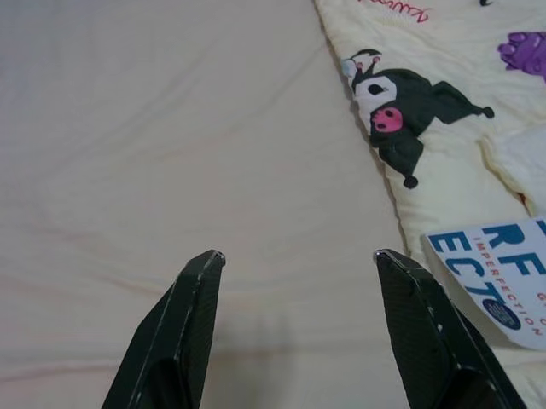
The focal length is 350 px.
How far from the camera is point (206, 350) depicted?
0.305 ft

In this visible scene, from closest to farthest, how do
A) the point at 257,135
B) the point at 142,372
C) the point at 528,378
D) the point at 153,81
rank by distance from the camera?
the point at 142,372, the point at 528,378, the point at 257,135, the point at 153,81

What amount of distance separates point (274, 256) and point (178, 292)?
360 millimetres

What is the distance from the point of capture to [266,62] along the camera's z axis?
62.4cm

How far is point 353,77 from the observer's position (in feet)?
1.788

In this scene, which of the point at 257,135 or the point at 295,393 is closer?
the point at 295,393

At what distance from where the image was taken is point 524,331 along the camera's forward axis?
32.0 centimetres

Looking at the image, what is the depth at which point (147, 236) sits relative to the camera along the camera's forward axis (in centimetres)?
46.2

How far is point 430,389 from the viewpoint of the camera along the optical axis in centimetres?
7.7

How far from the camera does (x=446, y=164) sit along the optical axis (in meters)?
0.442

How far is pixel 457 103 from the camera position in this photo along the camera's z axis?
48.3 cm

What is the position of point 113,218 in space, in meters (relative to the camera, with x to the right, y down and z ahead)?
(-0.220, 0.015, 0.477)

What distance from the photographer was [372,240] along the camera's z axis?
0.446 meters

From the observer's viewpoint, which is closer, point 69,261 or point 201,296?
point 201,296

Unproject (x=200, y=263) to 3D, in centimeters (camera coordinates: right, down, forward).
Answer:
(-2.1, 1.6, 9.8)

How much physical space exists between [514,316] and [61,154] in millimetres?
622

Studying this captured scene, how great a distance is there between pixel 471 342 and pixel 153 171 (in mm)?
503

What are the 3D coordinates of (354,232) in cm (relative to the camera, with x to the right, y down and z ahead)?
(10.2, 3.2, 45.3)

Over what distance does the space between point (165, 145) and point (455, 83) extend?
0.446 meters

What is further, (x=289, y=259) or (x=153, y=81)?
(x=153, y=81)

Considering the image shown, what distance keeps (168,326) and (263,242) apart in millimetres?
378

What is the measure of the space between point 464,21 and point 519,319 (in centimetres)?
50.9

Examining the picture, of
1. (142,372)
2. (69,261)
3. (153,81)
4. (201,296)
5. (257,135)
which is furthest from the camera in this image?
(153,81)
